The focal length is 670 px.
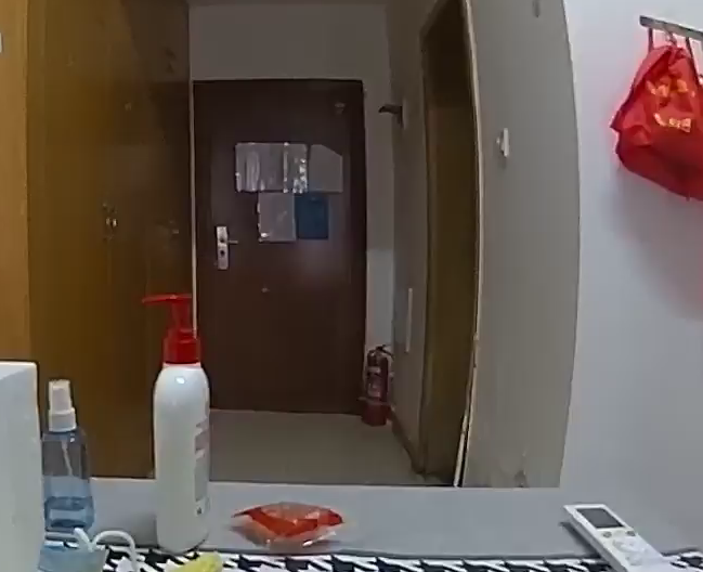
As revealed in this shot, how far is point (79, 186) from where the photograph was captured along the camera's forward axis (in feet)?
6.040

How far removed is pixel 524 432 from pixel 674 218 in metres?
0.692

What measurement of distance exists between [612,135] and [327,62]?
9.336ft

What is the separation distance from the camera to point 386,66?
13.199ft

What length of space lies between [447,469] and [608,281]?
177.4cm

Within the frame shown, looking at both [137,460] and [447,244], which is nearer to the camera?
[137,460]

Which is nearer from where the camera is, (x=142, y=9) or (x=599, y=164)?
(x=599, y=164)

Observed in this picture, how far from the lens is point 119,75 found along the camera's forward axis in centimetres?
228.9

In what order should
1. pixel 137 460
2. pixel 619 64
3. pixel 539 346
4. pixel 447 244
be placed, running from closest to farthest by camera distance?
1. pixel 619 64
2. pixel 539 346
3. pixel 137 460
4. pixel 447 244

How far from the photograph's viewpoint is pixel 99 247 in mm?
2025

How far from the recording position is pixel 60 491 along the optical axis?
0.495 meters

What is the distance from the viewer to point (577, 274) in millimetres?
1454

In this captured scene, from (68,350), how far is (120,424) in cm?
62.3

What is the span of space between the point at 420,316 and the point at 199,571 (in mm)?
2888

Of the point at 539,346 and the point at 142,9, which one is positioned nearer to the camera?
the point at 539,346

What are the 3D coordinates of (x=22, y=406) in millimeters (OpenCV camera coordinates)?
(-207, 74, 378)

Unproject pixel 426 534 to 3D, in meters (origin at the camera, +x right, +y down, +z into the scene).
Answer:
(0.072, 0.208, 0.546)

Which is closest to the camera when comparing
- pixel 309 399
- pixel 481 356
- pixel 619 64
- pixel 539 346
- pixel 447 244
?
pixel 619 64

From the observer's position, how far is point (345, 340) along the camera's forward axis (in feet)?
13.286

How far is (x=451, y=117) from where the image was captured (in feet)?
9.569

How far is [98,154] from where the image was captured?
2.014 metres

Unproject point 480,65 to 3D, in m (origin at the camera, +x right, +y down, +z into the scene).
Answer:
(0.472, -0.748, 2.162)

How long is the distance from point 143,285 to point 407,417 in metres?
1.518
